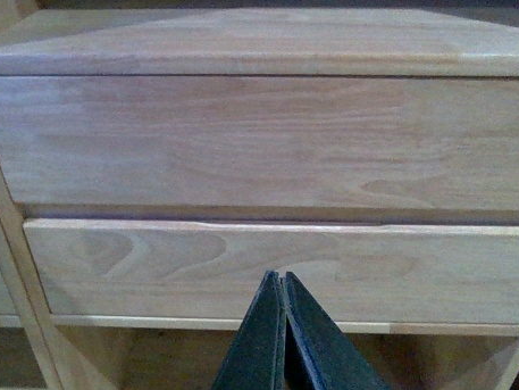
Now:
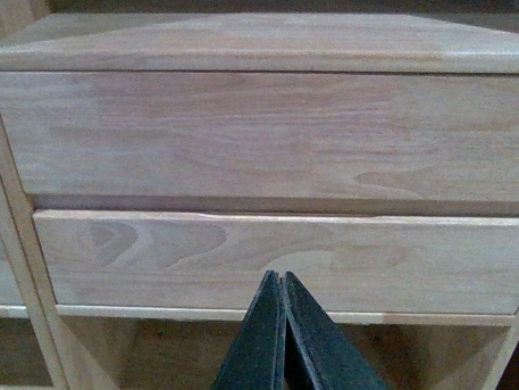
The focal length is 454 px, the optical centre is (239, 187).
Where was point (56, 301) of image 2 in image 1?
[50, 311]
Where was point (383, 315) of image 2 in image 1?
[390, 325]
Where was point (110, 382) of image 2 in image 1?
[109, 385]
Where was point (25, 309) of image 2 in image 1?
[18, 319]
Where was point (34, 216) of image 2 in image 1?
[24, 225]
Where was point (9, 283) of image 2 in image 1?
[1, 293]
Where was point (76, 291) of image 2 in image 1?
[70, 301]
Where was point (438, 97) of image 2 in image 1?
[453, 102]
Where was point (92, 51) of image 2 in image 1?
[81, 54]
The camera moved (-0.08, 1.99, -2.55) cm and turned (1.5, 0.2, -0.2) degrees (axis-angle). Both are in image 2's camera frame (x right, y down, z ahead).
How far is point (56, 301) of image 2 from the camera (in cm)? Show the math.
Match in image 1: (50, 311)
Lens distortion: small
With the camera's turn undone = (50, 311) rotated by (-1.5, -0.2, 0.2) degrees = (46, 323)
Shift in y = 323 − 301 = 22 px
Pixels from centre = 323 − 187 = 136 px
Depth = (focal length × move down − pixels from centre × move ahead) ÷ shift = (454 × 1.99 − 136 × (-2.55)) ÷ 22 = (903.46 − (-346.8)) ÷ 22 = 1250.26 ÷ 22 = 56.8 cm
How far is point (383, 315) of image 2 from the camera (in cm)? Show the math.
Match in image 1: (390, 325)
Lens distortion: small
With the camera's turn undone = (390, 325) rotated by (-1.5, -0.2, 0.2) degrees = (389, 338)
Shift in y = 338 − 315 = 23 px
Pixels from centre = 338 − 187 = 151 px
Depth = (focal length × move down − pixels from centre × move ahead) ÷ shift = (454 × 1.99 − 151 × (-2.55)) ÷ 23 = (903.46 − (-385.05)) ÷ 23 = 1288.51 ÷ 23 = 56.0 cm
